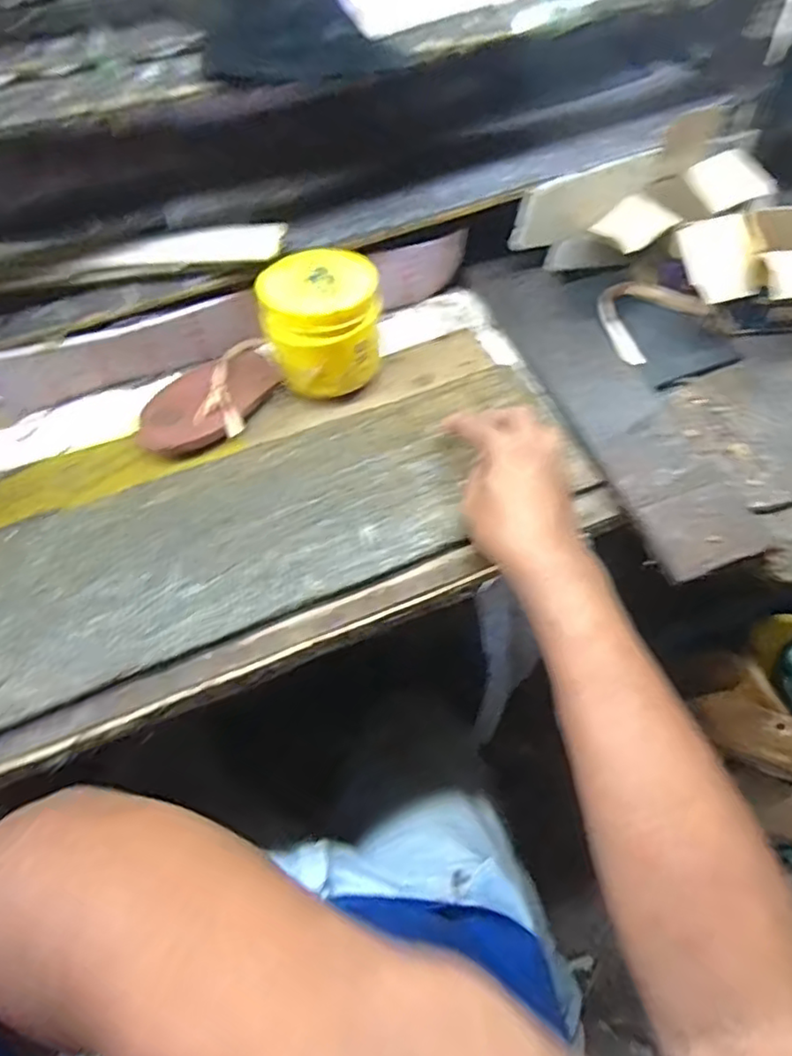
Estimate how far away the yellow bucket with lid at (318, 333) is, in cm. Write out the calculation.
Edges: (318, 248), (318, 400)
Actual span ~ 13.2 cm
Apparent span = 400 - 248 = 152 px
Focal length ~ 640 px
Distance from the camera = focal length * actual span / apparent span = 640 * 13.2 / 152 = 55.6 cm
